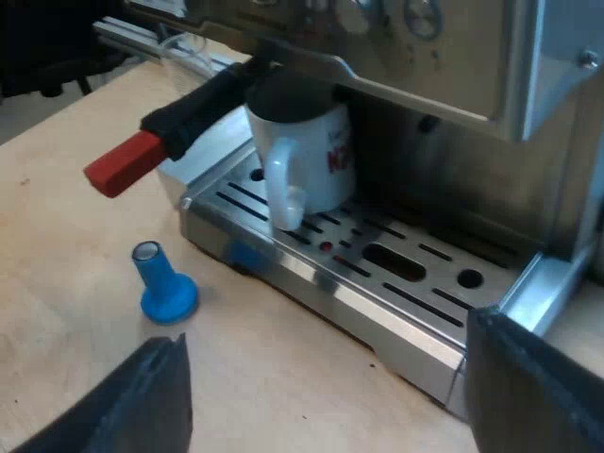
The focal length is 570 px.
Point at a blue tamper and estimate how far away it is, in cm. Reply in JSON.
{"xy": [165, 288], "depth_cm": 48.9}
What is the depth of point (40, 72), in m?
1.33
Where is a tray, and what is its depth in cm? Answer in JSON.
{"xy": [377, 302], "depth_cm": 41.8}
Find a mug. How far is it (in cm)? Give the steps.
Location: (302, 152)
Edges: (257, 156), (350, 135)
Apparent size = √((350 - 257)² + (156 - 135)²) = 95 px
Real size ≈ 7.7 cm
Depth = focal length · real size / apparent size = 570 · 7.7 / 95 = 46.2 cm
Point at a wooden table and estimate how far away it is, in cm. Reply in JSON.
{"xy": [76, 284], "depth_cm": 55.0}
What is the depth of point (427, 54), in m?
0.26
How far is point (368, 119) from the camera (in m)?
0.47
